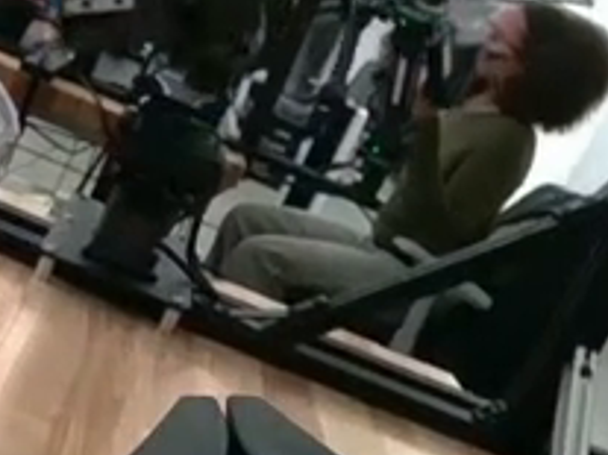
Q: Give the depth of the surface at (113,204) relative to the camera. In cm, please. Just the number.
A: 77.7
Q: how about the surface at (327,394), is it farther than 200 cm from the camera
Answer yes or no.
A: No
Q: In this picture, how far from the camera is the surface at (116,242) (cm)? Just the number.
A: 77.5
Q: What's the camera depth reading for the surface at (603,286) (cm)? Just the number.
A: 81.0
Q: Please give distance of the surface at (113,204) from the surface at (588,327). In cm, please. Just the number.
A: 40.1
